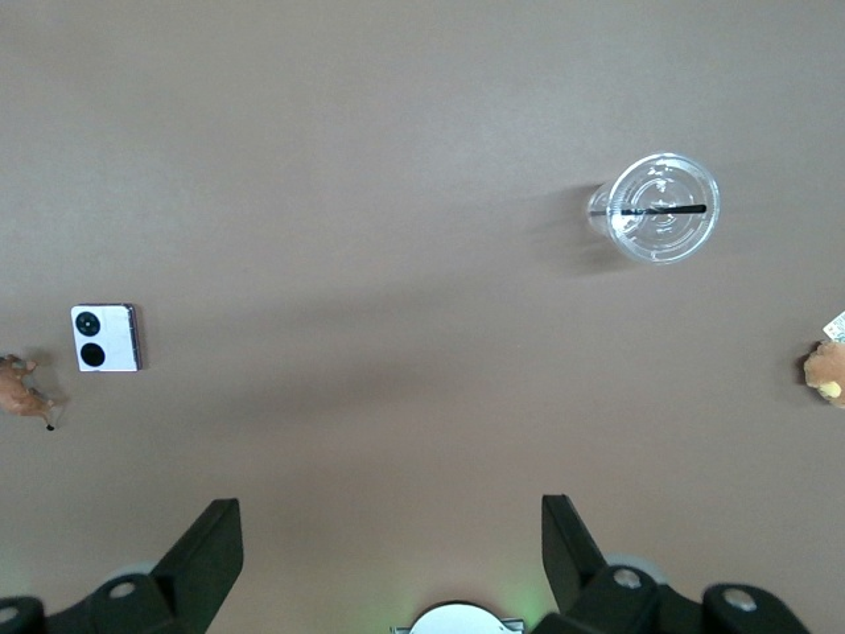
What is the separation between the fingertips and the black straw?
39.9 centimeters

